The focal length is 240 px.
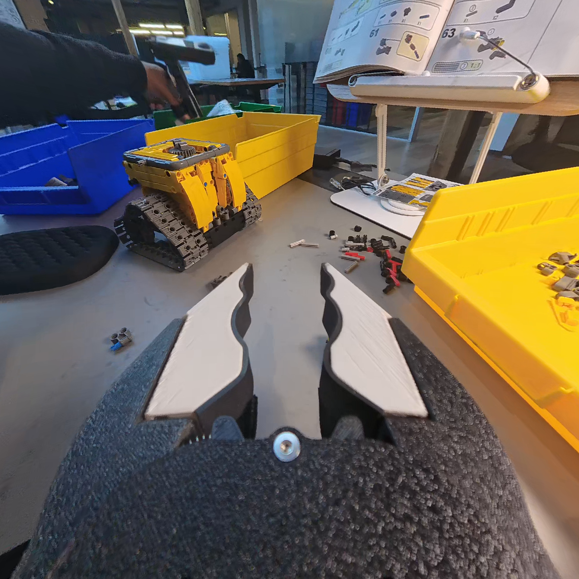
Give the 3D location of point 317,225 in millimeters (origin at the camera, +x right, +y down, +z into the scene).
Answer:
(44, -99, 375)

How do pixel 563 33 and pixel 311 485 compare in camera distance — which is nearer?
pixel 311 485

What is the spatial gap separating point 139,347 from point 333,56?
45.0 centimetres

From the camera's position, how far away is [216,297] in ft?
0.342

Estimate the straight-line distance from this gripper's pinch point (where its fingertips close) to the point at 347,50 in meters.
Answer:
0.356

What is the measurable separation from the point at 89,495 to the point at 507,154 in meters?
4.070

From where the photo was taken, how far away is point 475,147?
300.2cm

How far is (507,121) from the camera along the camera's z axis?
2619 mm

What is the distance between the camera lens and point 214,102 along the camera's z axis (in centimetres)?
327.2

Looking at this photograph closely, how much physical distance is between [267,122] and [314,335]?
1.868ft

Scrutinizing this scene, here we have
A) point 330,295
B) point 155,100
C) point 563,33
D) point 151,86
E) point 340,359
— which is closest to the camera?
point 340,359

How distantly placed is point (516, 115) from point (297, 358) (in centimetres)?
385.6

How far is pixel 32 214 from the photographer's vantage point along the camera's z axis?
1.401 feet

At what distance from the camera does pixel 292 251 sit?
0.323 meters

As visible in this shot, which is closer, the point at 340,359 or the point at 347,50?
the point at 340,359

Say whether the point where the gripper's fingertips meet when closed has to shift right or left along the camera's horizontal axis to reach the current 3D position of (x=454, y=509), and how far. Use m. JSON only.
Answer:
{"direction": "right", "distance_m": 0.029}

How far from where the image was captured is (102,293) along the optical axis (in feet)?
0.896

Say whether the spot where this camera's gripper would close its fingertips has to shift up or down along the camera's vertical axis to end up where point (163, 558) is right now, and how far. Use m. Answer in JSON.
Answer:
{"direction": "down", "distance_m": 0.056}

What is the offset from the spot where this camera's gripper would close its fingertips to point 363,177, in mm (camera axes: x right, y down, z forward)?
(161, -228, 373)

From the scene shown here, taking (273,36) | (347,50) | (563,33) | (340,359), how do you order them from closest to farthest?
(340,359)
(563,33)
(347,50)
(273,36)

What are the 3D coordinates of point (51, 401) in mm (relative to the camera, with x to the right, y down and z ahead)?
(-180, 85, 183)

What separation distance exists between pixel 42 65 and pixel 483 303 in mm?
609

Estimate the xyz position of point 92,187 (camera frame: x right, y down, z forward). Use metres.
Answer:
(-0.324, -0.168, 0.399)

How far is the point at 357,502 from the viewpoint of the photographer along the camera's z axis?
0.144 ft

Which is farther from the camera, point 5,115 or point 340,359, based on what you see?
point 5,115

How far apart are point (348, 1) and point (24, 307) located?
549 mm

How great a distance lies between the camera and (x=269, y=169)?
1.434 feet
